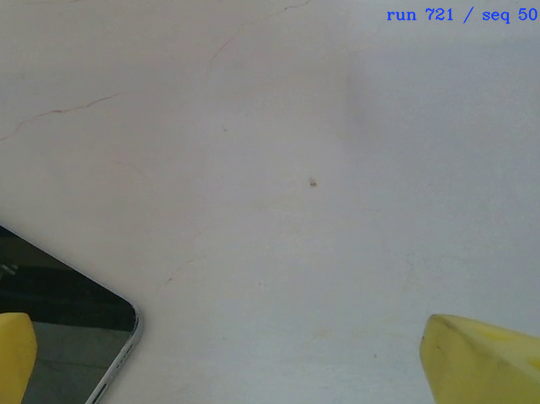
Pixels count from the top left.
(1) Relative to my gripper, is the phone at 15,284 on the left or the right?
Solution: left
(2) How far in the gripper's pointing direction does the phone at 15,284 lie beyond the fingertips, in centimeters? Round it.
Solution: 7 cm
